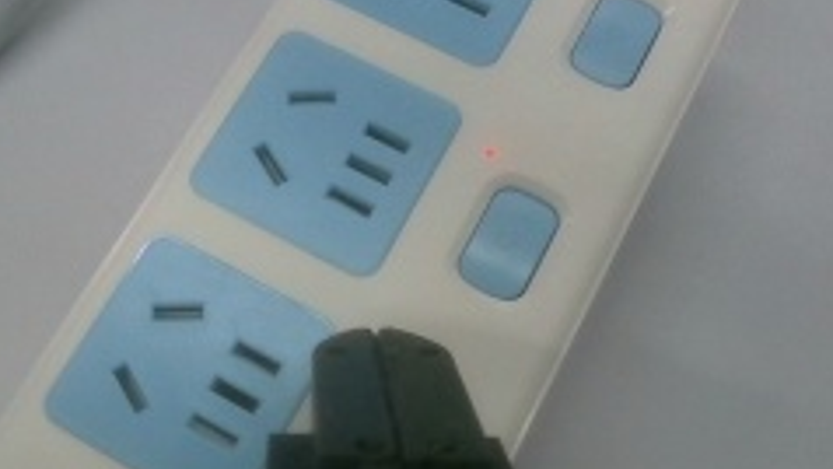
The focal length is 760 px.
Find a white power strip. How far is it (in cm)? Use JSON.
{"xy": [407, 176], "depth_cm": 12.2}
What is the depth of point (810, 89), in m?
0.156
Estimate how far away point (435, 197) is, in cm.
12.1
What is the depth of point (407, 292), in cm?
11.7
